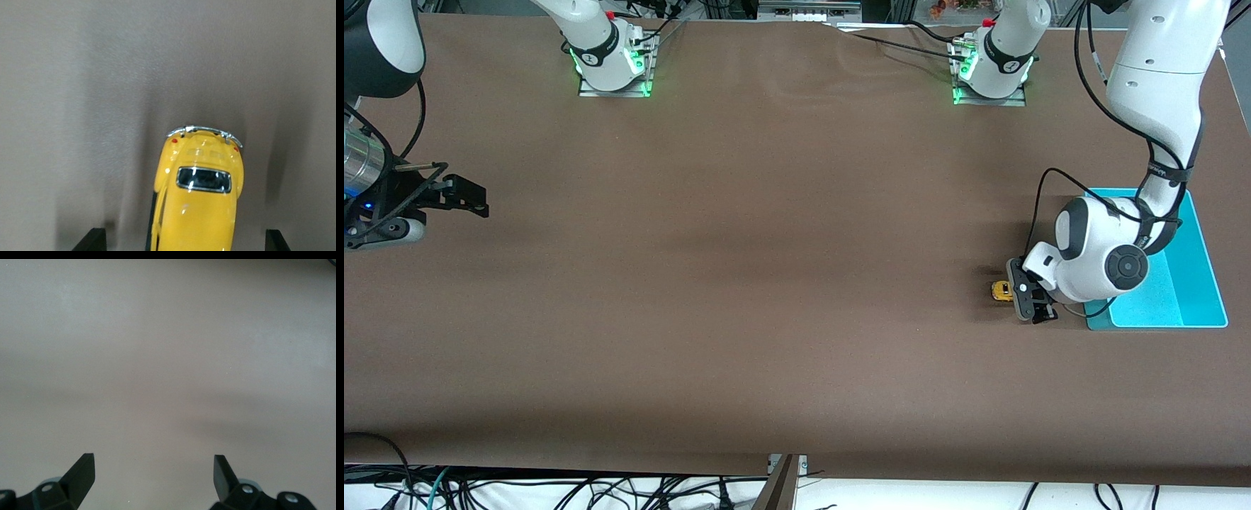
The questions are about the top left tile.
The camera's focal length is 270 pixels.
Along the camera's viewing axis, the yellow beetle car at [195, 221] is 119 millimeters out.
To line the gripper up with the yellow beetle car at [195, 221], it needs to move 7 millimeters right.
